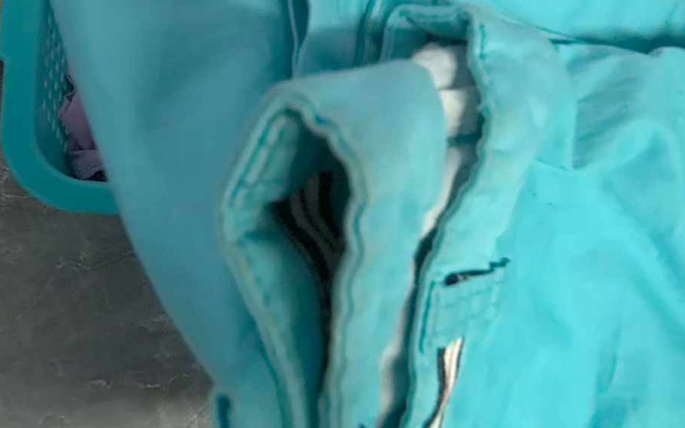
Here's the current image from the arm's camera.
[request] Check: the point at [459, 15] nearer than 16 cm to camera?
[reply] yep
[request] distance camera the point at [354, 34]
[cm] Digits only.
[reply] 11.9
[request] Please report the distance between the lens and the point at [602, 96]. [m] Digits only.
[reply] 0.193
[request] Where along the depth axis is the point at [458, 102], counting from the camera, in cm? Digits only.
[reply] 11.2
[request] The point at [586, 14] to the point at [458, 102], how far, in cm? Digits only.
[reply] 11.3
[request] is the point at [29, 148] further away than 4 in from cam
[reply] yep
